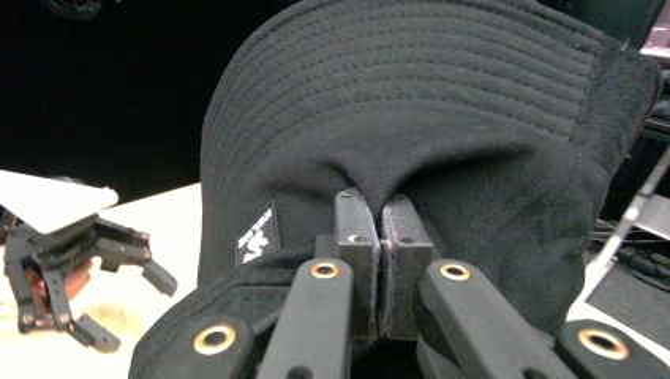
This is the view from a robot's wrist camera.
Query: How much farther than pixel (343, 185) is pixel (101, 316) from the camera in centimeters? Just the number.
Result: 29.3
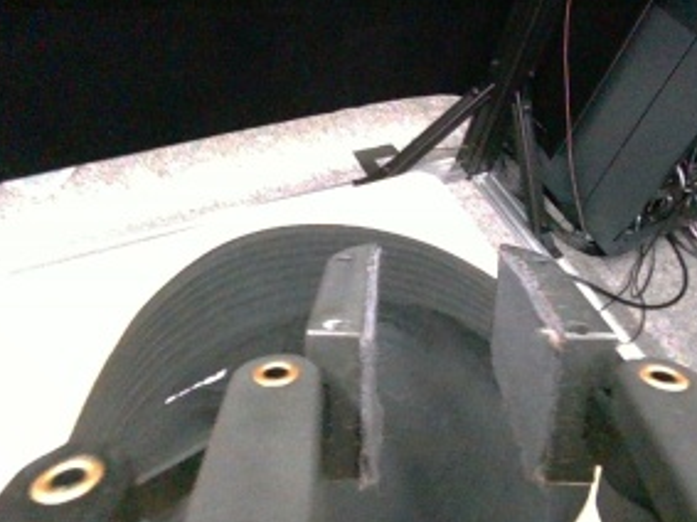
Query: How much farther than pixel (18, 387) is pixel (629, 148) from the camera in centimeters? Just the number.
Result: 78.9
